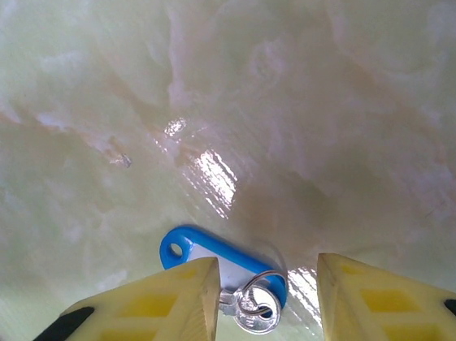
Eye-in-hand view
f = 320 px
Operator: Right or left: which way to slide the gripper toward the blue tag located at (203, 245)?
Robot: left
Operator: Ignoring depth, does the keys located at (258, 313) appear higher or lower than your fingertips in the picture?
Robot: lower
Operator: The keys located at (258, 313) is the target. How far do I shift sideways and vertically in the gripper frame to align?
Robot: left 0.3 centimeters / down 2.6 centimeters
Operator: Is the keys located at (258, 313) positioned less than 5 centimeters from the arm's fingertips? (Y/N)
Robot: Y
